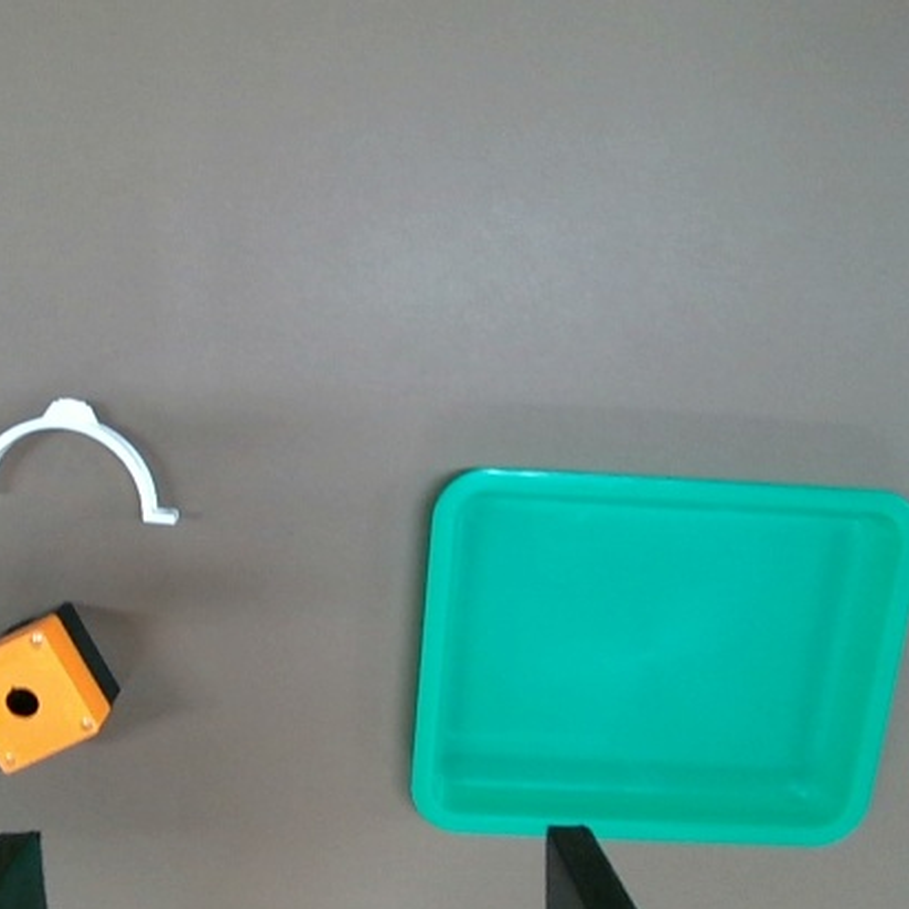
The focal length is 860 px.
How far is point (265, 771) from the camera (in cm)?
62.5
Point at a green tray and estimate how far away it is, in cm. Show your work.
Pixel: (446, 662)
Opposite edges: (422, 647), (896, 674)
Size in pixels = sqrt((896 - 422)**2 + (674 - 647)**2) = 475 px
True size ~ 32.6 cm
Distance = focal length * true size / size in pixels = 860 * 32.6 / 475 = 59.0 cm
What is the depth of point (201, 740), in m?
0.619
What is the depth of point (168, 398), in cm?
56.4
